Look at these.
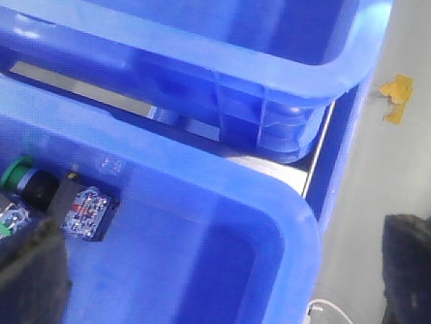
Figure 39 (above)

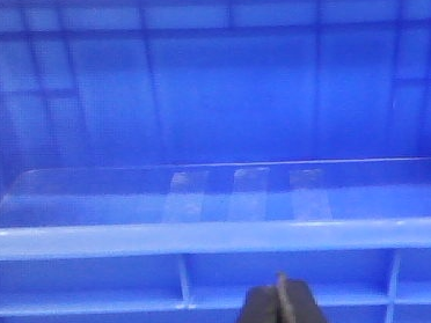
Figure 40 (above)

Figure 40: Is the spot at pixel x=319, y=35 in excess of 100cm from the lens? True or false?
false
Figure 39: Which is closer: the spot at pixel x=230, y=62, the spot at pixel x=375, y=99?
The spot at pixel x=230, y=62 is nearer the lens.
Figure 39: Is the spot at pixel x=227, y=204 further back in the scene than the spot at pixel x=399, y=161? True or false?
false
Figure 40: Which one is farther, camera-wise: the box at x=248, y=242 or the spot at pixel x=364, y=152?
It's the spot at pixel x=364, y=152.
